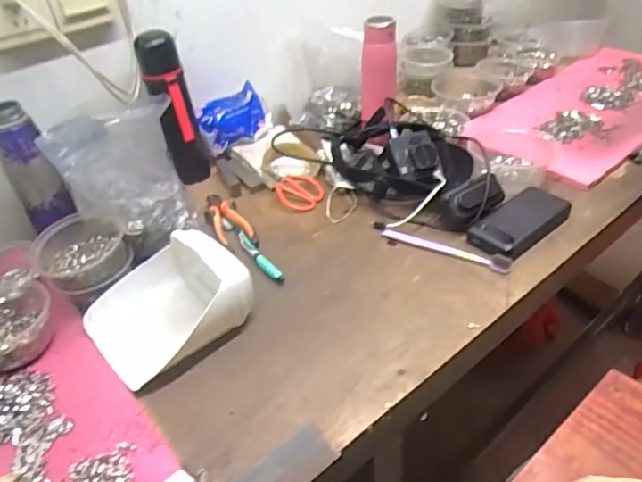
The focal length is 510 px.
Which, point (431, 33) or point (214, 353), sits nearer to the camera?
point (214, 353)

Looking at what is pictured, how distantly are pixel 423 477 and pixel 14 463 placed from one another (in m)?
1.007

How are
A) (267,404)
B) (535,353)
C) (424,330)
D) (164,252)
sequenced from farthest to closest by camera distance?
(535,353), (164,252), (424,330), (267,404)

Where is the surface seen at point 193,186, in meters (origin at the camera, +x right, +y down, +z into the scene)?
(-0.217, -0.092, 0.871)

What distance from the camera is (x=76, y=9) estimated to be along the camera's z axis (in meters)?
0.726

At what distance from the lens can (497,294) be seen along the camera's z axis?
639mm

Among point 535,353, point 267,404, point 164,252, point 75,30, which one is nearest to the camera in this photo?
point 267,404

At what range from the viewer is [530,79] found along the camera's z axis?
105.5cm

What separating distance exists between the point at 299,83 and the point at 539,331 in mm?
918

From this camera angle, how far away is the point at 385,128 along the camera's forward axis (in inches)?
33.71

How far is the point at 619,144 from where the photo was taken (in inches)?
34.02

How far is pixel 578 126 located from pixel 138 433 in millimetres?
848

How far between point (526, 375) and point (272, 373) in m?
1.028

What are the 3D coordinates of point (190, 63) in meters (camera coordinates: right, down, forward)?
(-0.226, -0.305, 0.880)

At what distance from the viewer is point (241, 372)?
22.87 inches

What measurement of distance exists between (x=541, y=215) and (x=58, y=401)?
657 millimetres

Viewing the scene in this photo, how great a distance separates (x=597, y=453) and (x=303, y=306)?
35.5cm

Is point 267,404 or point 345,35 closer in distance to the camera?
point 267,404

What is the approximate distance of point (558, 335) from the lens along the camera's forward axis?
1380mm

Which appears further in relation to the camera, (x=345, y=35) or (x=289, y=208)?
(x=345, y=35)

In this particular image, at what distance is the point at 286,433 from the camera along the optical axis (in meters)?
0.514

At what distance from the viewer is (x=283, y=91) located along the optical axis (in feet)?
3.367

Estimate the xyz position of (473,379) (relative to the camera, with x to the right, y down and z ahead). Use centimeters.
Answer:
(40.6, 36.9, 135.3)
